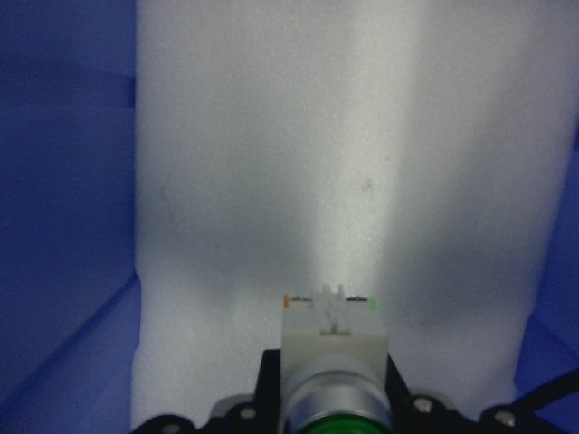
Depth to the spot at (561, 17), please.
7.2 inches or so.
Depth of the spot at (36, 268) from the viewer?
5.1 inches from the camera.
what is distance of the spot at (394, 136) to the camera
That's 7.7 inches.
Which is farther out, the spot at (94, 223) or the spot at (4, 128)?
Farther: the spot at (94, 223)
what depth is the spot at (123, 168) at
7.2 inches.
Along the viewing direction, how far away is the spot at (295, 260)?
Depth: 8.2 inches.
